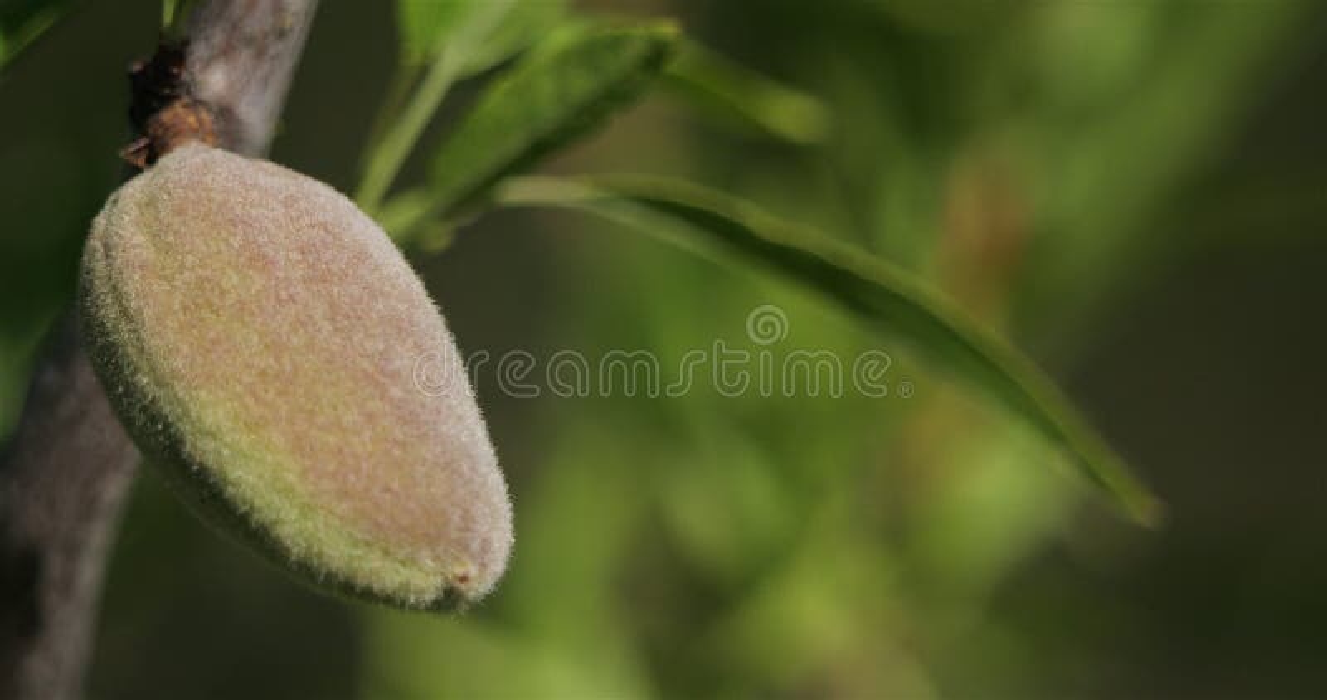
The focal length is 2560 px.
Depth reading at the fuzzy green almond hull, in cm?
14.9 centimeters
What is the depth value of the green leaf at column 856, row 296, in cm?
18.4 centimeters
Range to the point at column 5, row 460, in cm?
17.0 centimeters
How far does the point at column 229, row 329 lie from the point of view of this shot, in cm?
15.0 centimeters
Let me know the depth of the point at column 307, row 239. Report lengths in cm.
15.4 centimeters
